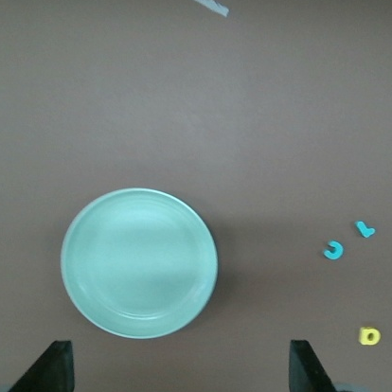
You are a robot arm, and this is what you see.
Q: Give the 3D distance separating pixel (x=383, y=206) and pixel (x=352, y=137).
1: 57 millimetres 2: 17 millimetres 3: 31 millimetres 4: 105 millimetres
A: 4
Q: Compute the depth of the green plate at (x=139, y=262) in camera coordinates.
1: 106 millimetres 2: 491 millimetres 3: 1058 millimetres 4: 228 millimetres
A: 2
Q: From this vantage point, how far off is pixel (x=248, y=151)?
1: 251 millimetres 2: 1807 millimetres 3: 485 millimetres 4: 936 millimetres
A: 3
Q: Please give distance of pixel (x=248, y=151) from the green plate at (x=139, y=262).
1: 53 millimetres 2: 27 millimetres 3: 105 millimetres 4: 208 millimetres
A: 4
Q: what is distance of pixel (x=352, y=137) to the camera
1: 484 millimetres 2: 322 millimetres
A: 1
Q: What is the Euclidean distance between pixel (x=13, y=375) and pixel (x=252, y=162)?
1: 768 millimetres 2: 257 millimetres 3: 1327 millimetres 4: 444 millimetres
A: 4
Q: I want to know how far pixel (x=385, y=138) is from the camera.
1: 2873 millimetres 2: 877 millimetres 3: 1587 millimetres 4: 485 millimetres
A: 4
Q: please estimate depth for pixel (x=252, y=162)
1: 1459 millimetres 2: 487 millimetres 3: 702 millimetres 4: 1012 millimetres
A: 2
